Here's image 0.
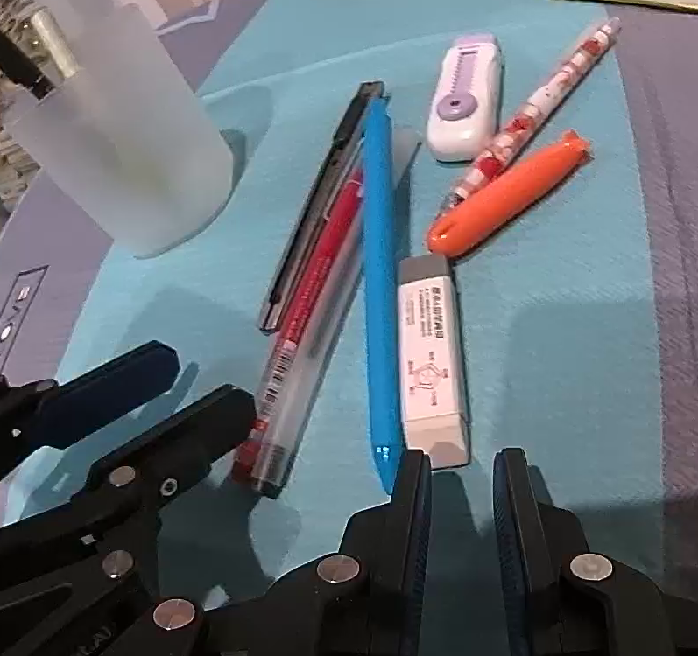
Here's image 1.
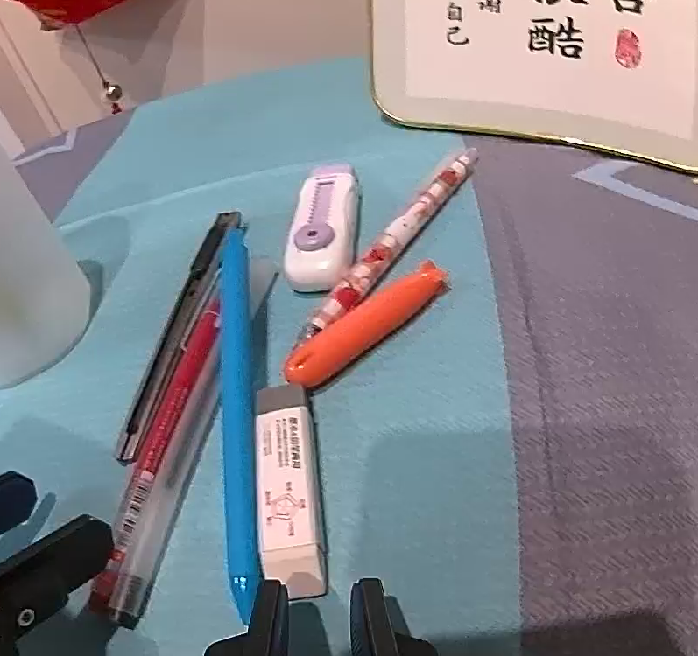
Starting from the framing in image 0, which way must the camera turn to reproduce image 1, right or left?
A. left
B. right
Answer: B.
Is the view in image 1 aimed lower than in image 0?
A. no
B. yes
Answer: A.
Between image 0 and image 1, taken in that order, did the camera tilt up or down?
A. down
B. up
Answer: B.
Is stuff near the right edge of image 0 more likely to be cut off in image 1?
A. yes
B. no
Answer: B.
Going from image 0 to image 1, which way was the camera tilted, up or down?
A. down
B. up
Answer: B.
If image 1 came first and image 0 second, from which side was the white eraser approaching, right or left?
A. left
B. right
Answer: A.
